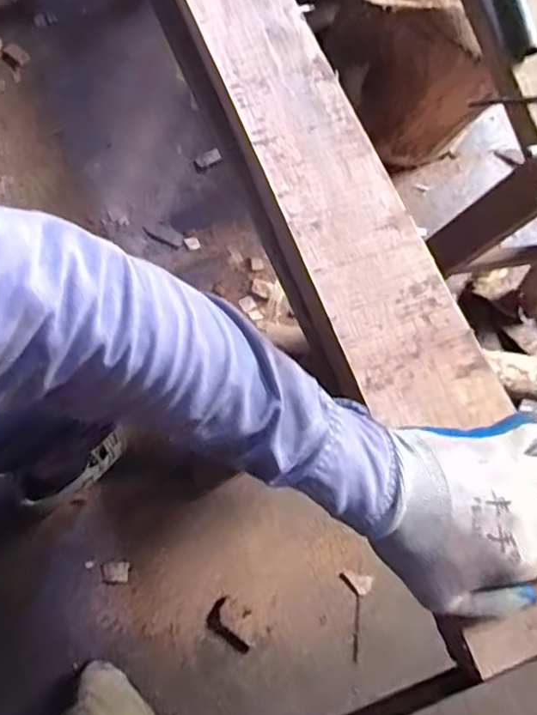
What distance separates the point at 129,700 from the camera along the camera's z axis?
794 millimetres

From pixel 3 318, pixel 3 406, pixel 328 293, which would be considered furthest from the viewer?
pixel 328 293

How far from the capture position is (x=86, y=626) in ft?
2.841

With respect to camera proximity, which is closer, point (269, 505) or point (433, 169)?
point (269, 505)

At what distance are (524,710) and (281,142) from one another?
854 mm

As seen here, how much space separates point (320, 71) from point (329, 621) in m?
0.759

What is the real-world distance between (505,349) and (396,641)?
47.5cm

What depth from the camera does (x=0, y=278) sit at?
9.21 inches

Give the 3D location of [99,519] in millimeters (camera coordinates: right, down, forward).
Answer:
(-264, 230, 881)

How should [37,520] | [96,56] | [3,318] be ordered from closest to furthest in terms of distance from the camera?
[3,318] → [37,520] → [96,56]

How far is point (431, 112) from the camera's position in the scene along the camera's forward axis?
34.62 inches

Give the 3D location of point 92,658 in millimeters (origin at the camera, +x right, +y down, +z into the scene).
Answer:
(-258, 398, 854)

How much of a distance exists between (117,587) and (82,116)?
0.793 meters

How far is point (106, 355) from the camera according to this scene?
0.281m

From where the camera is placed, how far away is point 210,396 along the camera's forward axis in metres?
0.325

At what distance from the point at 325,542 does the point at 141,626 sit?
0.949ft

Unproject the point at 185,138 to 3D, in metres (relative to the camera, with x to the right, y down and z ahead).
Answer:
(-0.159, -0.416, 0.987)

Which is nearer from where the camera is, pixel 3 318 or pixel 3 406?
pixel 3 318

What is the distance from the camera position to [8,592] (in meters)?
0.856

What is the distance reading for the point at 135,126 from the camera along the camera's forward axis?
0.964 meters

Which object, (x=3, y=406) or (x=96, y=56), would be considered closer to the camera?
(x=3, y=406)

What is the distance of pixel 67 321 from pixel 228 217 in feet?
2.570

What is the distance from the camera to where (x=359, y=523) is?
41.0 cm
